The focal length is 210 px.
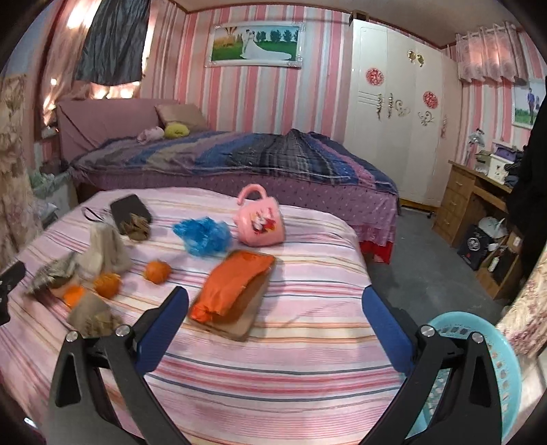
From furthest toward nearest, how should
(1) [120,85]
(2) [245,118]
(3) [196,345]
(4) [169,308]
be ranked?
(2) [245,118]
(1) [120,85]
(3) [196,345]
(4) [169,308]

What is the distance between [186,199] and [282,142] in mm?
1226

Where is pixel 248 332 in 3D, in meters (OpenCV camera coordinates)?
(-0.027, 0.115, 0.203)

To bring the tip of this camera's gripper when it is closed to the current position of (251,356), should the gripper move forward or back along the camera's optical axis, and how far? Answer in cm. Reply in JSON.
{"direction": "forward", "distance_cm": 5.0}

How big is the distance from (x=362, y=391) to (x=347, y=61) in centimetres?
313.4

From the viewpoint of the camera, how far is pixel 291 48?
6.712 ft

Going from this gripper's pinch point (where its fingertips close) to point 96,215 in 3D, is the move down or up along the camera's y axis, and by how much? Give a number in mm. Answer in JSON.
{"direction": "up", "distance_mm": 57}

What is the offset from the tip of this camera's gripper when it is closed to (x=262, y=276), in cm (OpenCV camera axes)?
(-1.6, 2.9, 13.5)

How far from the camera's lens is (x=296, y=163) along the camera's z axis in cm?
93.0

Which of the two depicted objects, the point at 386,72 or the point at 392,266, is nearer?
the point at 392,266

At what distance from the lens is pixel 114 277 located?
21.7 cm

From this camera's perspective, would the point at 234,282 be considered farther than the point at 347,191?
No

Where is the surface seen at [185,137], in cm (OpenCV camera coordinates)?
(-81.5, -80.0, 170.6)

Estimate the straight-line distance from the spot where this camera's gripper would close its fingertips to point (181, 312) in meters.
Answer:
0.061

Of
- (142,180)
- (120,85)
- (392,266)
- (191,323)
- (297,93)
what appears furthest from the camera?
(297,93)

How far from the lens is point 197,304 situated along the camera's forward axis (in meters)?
0.218

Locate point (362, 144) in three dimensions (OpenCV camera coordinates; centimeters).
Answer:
(94.7, -86.2, 200.7)

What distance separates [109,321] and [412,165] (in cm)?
269.7

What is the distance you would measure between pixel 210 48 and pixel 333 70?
1750 mm

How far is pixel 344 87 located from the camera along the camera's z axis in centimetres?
224.0

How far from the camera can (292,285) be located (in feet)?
0.883

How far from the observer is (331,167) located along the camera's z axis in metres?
0.933

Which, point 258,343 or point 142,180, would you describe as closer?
point 258,343

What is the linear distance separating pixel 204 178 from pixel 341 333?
2.816ft

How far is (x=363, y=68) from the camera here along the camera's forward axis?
5.351 feet

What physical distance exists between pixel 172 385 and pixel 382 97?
8.330 feet

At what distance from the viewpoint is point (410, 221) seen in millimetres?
1825
